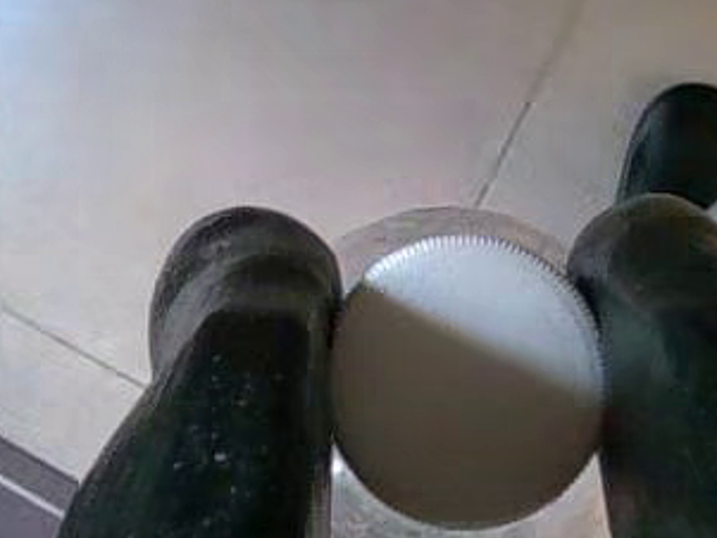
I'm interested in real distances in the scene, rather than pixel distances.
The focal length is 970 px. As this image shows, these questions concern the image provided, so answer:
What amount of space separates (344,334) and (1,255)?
0.696 meters

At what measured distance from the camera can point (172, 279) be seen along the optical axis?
0.316 feet

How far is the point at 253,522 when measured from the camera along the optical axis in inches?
2.31

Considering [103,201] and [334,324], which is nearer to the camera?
[334,324]

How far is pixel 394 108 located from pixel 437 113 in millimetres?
29

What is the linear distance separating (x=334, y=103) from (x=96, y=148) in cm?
18.0

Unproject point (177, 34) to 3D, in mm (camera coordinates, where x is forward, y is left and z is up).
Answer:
(673, 126, 163)

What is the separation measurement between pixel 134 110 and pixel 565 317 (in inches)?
25.15

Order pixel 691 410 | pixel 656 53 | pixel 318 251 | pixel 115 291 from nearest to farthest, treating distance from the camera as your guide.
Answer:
pixel 691 410 < pixel 318 251 < pixel 656 53 < pixel 115 291

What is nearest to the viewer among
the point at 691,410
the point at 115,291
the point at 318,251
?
the point at 691,410

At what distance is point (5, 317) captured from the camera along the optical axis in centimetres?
73.8

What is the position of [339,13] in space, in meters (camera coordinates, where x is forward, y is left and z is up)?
(0.644, 0.012, 0.171)

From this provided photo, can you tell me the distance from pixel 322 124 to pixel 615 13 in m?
0.208

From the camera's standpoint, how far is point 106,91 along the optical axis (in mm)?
693

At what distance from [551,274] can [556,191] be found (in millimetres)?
569

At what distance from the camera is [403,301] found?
8.7cm

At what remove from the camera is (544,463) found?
86 millimetres

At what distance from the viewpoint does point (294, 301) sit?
0.080 metres

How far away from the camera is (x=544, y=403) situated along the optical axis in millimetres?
86

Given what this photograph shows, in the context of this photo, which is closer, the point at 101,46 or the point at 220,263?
the point at 220,263

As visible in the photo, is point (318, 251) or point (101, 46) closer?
point (318, 251)

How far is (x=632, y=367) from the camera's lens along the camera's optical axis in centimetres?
7.9

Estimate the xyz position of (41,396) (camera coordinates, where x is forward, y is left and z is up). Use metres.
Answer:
(0.741, 0.236, -0.095)
